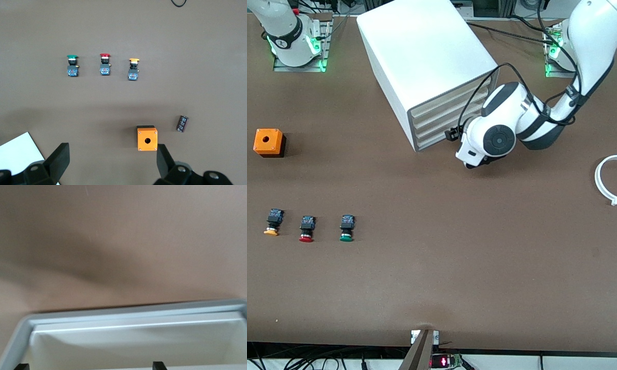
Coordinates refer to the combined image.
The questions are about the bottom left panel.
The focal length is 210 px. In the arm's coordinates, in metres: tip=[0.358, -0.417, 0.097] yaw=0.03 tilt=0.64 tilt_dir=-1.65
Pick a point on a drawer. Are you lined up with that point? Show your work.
Drawer: at (138, 340)
Going straight down, the gripper lands at: (102, 286)
Offset right in the picture: about 0.044 m
Offset up in the picture: about -0.057 m
Picture right, in the arm's axes = (cos(yaw), sin(yaw)) = (cos(0.03), sin(0.03)) = (1.000, 0.030)
Picture up, in the arm's axes = (-sin(yaw), cos(yaw)) = (-0.030, 1.000)
Move = offset right * picture right + offset up * picture up = 0.044 * (1.000, 0.030) + (-0.057) * (-0.030, 1.000) = (0.046, -0.056) m
Goal = tip + move = (0.358, -0.417) + (0.046, -0.056) = (0.404, -0.473) m
Distance to move = sqrt(0.046^2 + (-0.056)^2) = 0.072 m
Lined up (within 0.02 m)? 0.072 >= 0.02, so no
